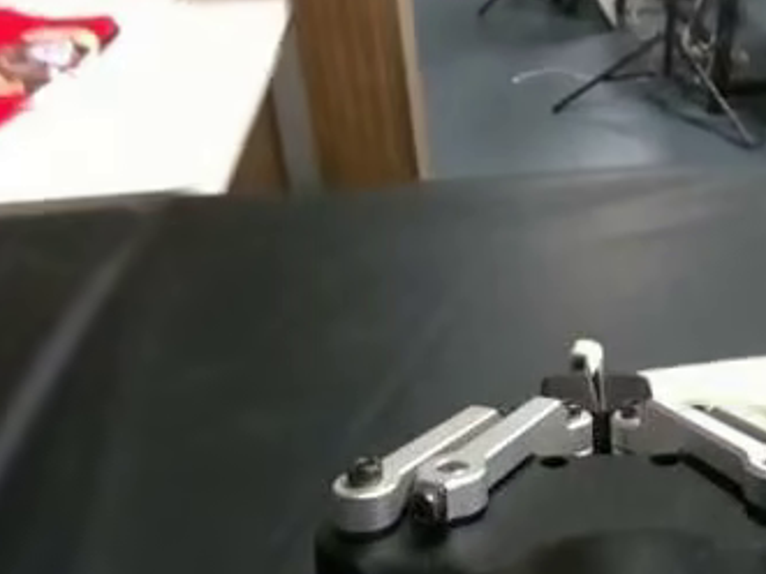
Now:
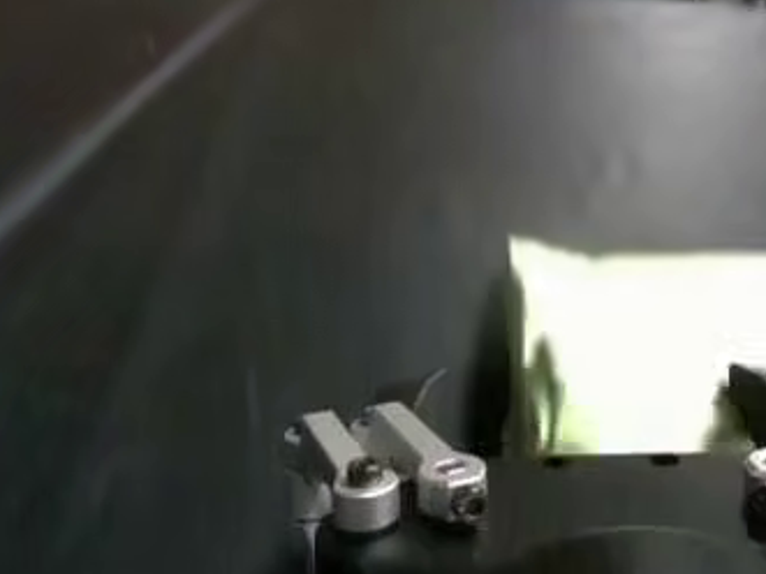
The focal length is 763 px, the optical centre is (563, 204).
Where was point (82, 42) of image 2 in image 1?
out of view
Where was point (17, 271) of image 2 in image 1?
out of view
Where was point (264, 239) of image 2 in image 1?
out of view
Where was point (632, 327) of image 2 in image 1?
out of view
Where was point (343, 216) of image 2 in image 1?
out of view
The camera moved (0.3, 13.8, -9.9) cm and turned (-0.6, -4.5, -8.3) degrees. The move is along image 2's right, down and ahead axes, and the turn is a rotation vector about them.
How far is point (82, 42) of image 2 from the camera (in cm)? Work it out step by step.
Same point in image 1: out of view, so can't triangulate
Depth ≈ 43.9 cm
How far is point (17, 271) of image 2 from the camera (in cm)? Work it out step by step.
Same point in image 1: out of view, so can't triangulate
Depth ≈ 27.5 cm
